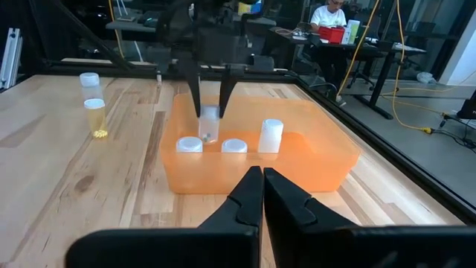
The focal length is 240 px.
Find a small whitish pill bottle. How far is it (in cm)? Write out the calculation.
Position in the image: (271, 127)
Opposite edges: (260, 134), (281, 138)
Size in pixels = sqrt((281 - 260)^2 + (138 - 134)^2) = 21 px
Actual size ≈ 3.3 cm
Distance = focal length * actual size / size in pixels = 240 * 3.3 / 21 = 37.7 cm
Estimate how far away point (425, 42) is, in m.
3.720
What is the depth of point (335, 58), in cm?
292.1
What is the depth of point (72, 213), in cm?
26.3
